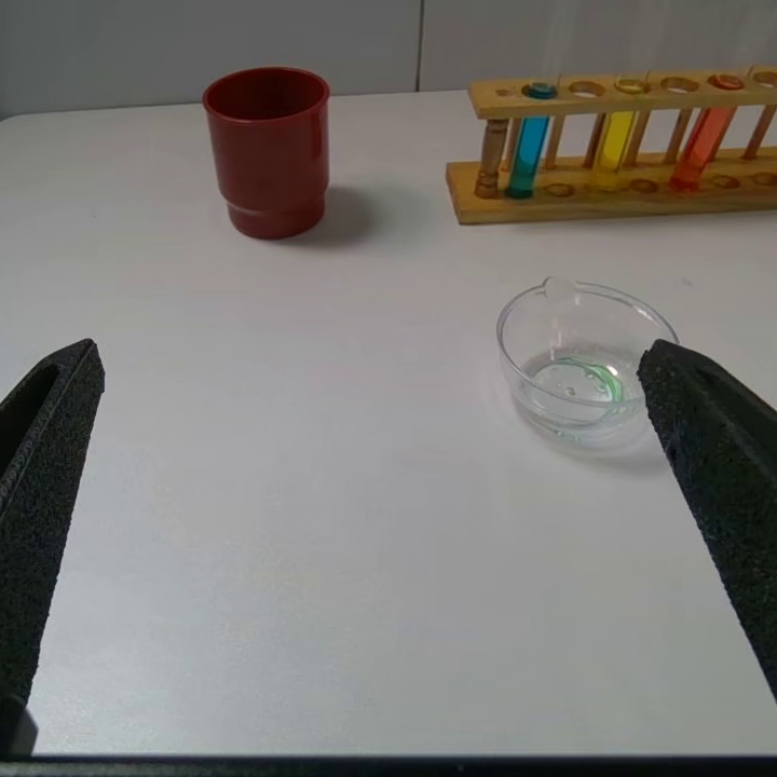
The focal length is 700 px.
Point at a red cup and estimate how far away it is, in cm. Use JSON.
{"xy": [267, 100], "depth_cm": 48.3}
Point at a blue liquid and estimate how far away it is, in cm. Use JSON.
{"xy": [535, 125], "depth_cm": 44.4}
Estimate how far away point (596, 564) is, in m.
0.31
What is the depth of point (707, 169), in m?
0.50
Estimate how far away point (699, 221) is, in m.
0.48
